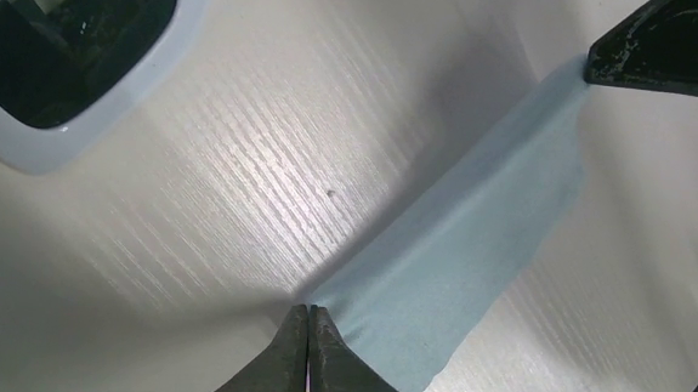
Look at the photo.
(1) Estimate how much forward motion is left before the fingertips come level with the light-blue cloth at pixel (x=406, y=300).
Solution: Estimated 1.6 centimetres.
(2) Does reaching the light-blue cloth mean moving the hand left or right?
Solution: I'd say right.
